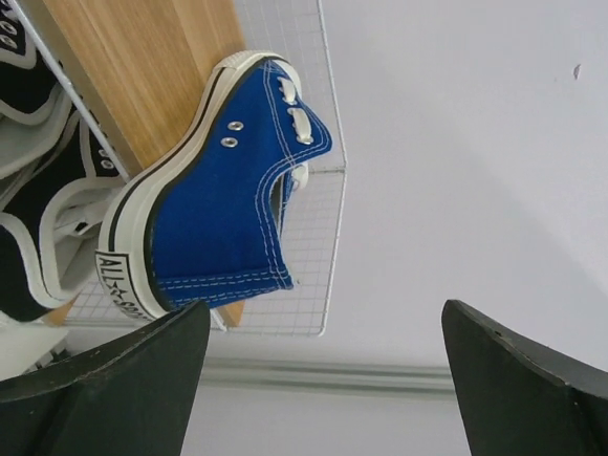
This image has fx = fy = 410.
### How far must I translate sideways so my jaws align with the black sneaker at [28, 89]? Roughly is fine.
18 cm to the left

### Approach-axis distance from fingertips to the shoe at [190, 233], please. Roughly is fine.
4 cm

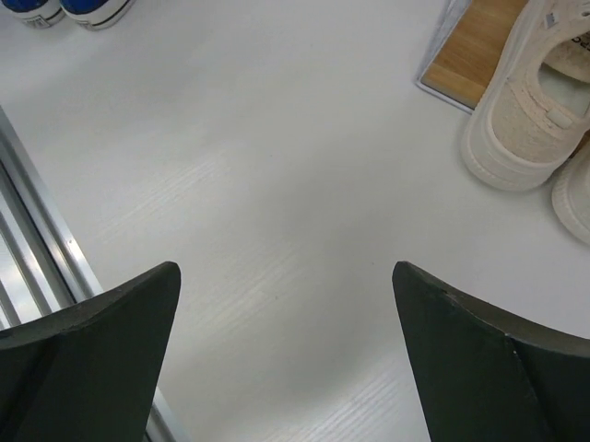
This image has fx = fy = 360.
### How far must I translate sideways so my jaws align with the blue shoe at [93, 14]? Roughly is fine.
22 cm to the left

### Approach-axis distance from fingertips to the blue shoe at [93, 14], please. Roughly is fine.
35 cm

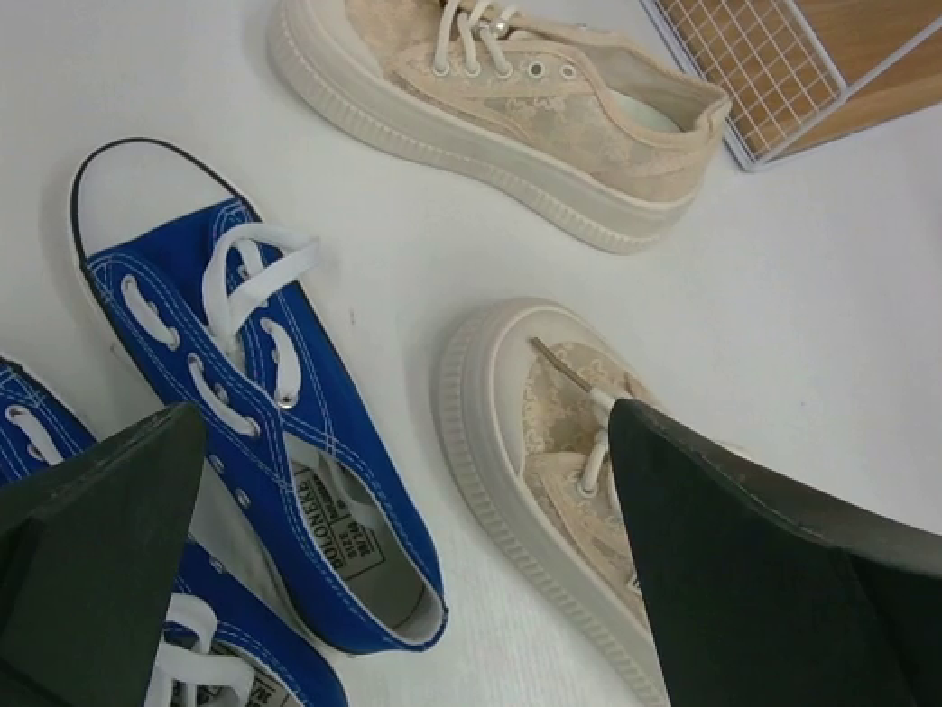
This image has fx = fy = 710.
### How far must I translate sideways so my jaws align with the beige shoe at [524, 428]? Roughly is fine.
5 cm to the right

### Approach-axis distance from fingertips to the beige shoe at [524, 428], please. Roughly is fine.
8 cm

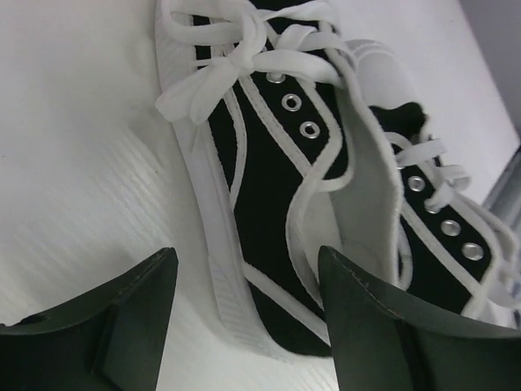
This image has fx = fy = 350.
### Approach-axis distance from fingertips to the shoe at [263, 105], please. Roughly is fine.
5 cm

